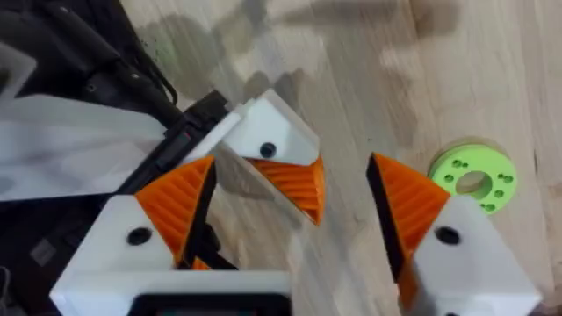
Checking: how far is the spot at [513, 275] from my camera right now (centimeters)? No need to be exact. 9 centimetres.
Depth reading at the spot at [215, 119] (centimeters)? No need to be exact. 20 centimetres.
If I'm looking through this camera, how far away is the spot at [277, 179] (centimeters)? No need to be exact. 22 centimetres.
what's the real distance the spot at [215, 119] to the spot at [224, 55]
[centimeters] No need to be exact. 18 centimetres.
Is the camera closer to the spot at [448, 285] than to the spot at [320, 240]? (Y/N) Y.
